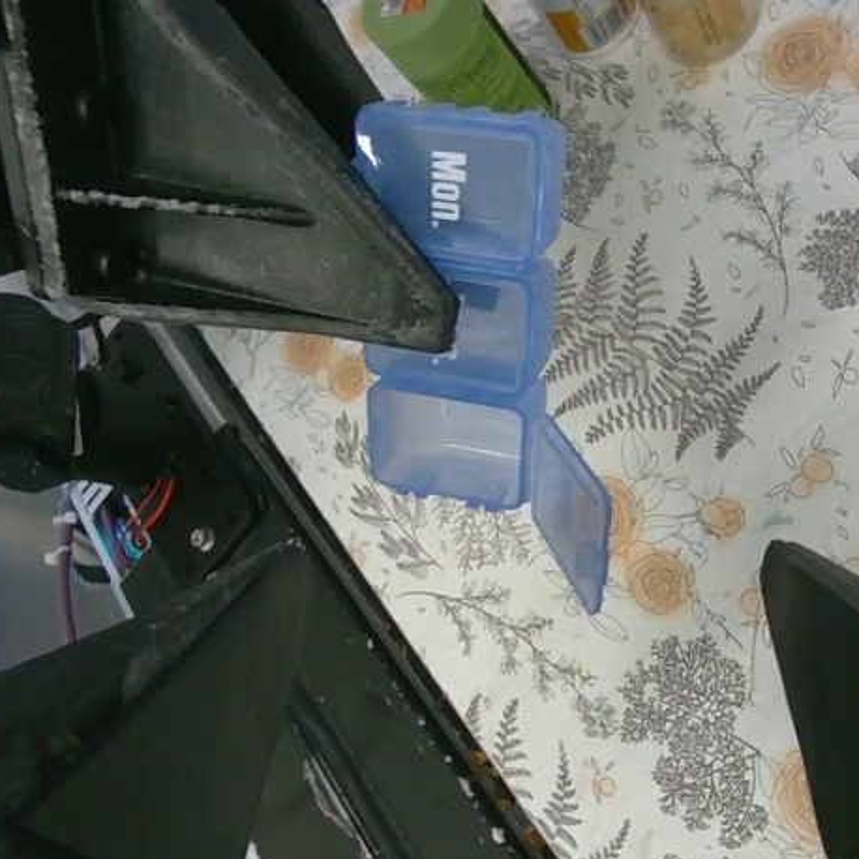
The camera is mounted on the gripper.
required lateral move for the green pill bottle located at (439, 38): left
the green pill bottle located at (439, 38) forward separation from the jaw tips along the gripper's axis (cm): 28
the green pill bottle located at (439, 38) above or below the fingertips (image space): above
